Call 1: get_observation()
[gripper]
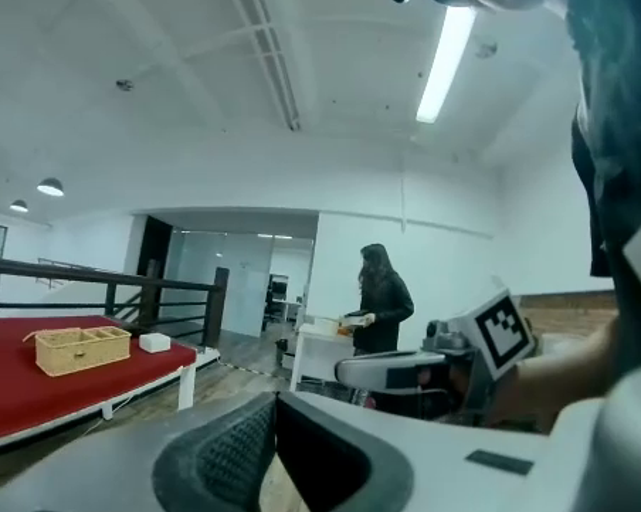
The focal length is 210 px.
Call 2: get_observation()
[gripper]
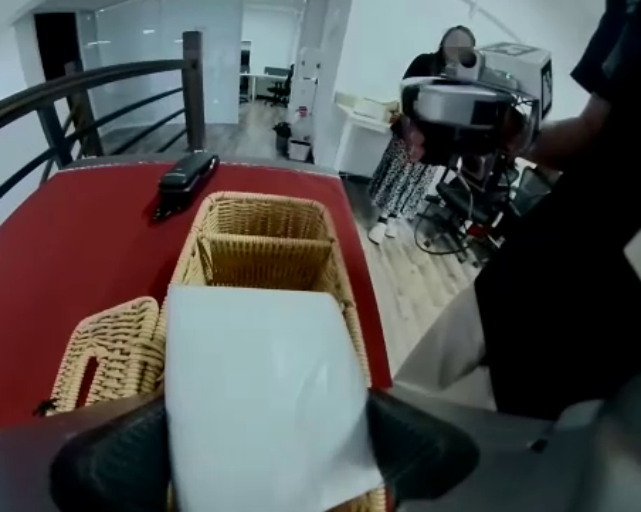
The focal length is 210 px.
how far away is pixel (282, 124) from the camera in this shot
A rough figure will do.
9 feet
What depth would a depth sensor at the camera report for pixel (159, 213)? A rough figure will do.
1 foot
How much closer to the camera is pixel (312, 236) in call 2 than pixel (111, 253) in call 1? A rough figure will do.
10 feet
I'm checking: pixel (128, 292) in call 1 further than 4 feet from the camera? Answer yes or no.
Yes
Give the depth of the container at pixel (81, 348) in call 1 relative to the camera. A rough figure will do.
1 foot
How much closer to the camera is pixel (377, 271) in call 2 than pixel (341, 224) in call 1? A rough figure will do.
4 feet
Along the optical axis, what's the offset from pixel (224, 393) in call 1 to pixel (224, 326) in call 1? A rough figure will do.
9 feet
